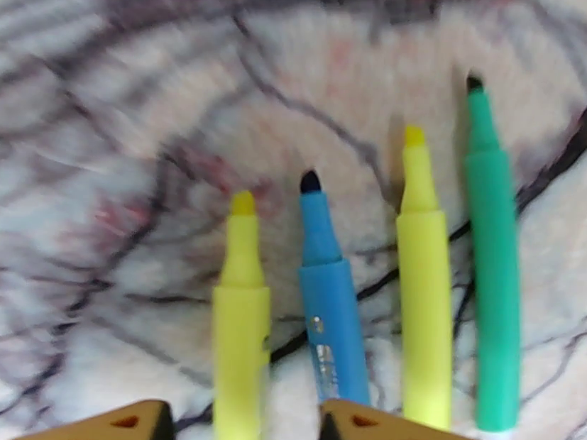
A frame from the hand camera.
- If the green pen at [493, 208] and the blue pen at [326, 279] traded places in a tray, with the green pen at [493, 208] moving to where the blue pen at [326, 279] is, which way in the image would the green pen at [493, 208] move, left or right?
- left
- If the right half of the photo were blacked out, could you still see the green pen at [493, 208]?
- no
